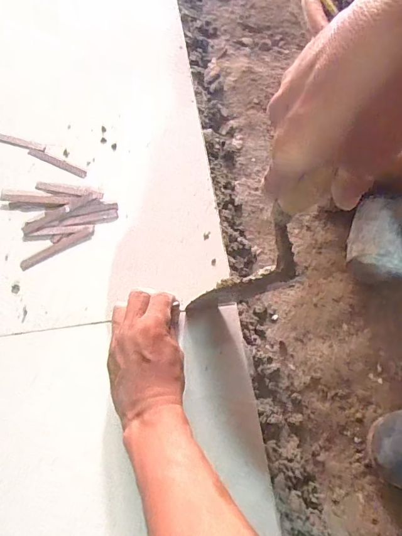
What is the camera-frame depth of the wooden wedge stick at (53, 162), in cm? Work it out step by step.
Edges: (29, 150), (86, 174)
Real size parallel to the image plane: about 7.8 cm
Size in pixels = sqrt((86 - 29)^2 + (174 - 150)^2) = 62 px
Focal length: about 410 px
Depth = focal length * real size / size in pixels = 410 * 7.8 / 62 = 51.6 cm
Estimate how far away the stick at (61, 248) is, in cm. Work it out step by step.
Edges: (19, 266), (94, 229)
Real size parallel to the image plane: about 9.5 cm
Size in pixels = sqrt((94 - 19)^2 + (266 - 229)^2) = 84 px
Depth = focal length * real size / size in pixels = 410 * 9.5 / 84 = 46.4 cm
